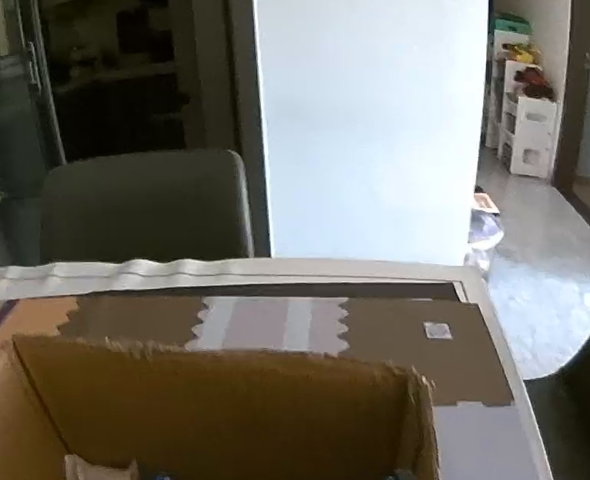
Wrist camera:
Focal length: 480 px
- Which is closer: the cardboard box at x=216, y=407, the spot at x=507, y=278?
= cardboard box at x=216, y=407
- What's the length of the vector from the spot at x=333, y=0 to the cardboard box at x=216, y=407, in cm? Digits only.
= 115.6
- which is deeper the spot at x=19, y=205 or the spot at x=132, y=31
= spot at x=132, y=31
- Looking at this photo, is the spot at x=184, y=192 farther from the camera than the spot at x=108, y=351?
= Yes
- From the camera, how far is the spot at x=333, y=0, in cm? Digits only.
= 112.9
